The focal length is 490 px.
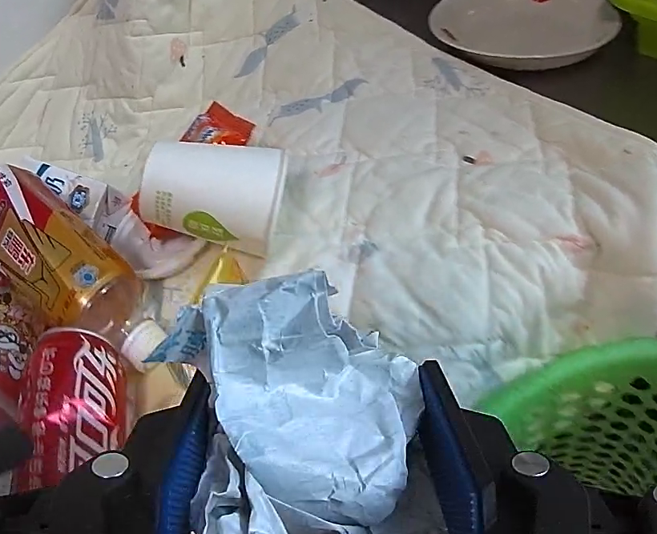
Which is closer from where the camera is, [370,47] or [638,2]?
[638,2]

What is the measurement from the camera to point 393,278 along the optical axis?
0.917 feet

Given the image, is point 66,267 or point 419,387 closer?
point 419,387

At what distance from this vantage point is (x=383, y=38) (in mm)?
418

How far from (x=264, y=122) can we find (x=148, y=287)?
0.594ft

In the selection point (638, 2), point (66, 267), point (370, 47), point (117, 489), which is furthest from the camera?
point (370, 47)

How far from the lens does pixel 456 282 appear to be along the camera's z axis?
0.869 feet

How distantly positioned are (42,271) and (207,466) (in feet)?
0.753

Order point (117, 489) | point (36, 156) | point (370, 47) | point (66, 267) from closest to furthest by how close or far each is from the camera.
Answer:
1. point (117, 489)
2. point (66, 267)
3. point (370, 47)
4. point (36, 156)

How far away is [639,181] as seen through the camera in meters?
0.248

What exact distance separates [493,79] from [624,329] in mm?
221

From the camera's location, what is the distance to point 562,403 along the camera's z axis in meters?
0.272

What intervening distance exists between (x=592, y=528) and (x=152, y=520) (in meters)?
0.072

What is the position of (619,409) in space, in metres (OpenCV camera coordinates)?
(0.196, 0.097, 0.281)

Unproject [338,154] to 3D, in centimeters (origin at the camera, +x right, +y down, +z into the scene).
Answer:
(0.8, -8.5, 36.4)

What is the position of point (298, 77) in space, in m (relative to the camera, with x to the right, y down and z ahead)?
(-0.027, -0.177, 0.435)

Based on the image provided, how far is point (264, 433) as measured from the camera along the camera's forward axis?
0.097 meters

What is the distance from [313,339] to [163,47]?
0.433 metres

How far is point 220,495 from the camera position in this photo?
9.3 cm

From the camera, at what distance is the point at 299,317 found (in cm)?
11.5

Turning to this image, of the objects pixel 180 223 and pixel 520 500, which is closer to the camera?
pixel 520 500

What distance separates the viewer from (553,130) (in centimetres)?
30.8

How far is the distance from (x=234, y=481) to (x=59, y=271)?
0.228 m
